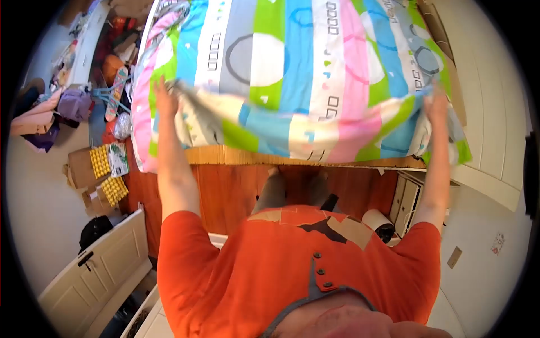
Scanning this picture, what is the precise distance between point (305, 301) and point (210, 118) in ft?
2.36

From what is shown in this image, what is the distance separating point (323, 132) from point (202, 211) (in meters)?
1.27

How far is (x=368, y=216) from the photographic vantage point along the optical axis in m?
1.20

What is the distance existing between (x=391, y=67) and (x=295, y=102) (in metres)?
0.58

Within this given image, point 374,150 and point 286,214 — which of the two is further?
point 374,150

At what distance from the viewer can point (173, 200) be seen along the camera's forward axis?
0.884 ft

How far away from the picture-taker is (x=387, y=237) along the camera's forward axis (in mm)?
1049

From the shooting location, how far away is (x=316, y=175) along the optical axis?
4.003ft

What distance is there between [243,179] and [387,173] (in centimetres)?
114.4

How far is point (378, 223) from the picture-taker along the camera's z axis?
113.2 centimetres

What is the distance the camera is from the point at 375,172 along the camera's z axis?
116.5 centimetres

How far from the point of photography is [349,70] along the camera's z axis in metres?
0.64

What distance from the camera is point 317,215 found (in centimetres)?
32.8

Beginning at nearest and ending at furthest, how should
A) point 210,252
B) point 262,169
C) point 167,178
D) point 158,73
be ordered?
point 210,252
point 167,178
point 158,73
point 262,169

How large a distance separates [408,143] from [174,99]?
974mm

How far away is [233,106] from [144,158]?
69.7 cm

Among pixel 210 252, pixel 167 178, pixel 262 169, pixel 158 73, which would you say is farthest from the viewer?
pixel 262 169

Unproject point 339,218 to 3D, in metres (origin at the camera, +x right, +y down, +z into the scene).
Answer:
(0.130, 0.082, 0.311)

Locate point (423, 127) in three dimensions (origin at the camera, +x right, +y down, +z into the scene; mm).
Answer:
(657, -210, 516)

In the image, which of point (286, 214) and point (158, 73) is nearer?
point (286, 214)

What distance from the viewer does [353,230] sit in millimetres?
279

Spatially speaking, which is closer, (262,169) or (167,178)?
(167,178)

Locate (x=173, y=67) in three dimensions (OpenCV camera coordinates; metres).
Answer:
(-0.539, -0.588, 0.691)
